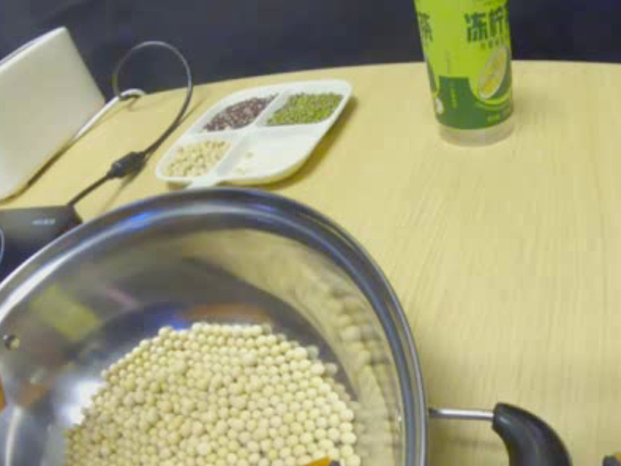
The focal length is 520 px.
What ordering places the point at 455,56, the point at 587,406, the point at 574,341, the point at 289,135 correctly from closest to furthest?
the point at 587,406 → the point at 574,341 → the point at 455,56 → the point at 289,135

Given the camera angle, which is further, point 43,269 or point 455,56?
point 455,56

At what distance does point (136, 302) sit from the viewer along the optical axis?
0.287 m

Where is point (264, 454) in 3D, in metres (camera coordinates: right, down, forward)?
(-0.027, 0.113, 0.214)

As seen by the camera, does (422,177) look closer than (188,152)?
Yes

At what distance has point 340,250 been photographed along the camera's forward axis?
19.7 centimetres

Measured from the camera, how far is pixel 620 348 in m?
0.203

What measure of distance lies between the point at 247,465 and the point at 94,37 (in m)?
0.807

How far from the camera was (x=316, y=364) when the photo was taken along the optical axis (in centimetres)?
23.8

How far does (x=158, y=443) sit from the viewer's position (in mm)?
236

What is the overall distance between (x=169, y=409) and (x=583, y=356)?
215 millimetres

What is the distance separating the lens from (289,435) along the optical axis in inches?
8.55

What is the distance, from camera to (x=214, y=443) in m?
0.226

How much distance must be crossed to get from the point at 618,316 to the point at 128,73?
79.1 cm

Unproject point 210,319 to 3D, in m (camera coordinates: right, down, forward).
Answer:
(-0.058, 0.053, 0.280)

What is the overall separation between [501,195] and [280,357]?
0.186 meters

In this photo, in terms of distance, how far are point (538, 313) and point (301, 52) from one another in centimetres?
54.9

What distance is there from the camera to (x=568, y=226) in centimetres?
27.6

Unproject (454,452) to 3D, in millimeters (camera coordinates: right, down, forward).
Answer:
(58, 109, 195)

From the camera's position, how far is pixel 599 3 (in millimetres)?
457

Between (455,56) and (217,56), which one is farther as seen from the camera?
(217,56)

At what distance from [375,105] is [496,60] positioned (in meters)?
0.158

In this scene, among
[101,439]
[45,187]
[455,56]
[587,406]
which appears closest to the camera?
[587,406]
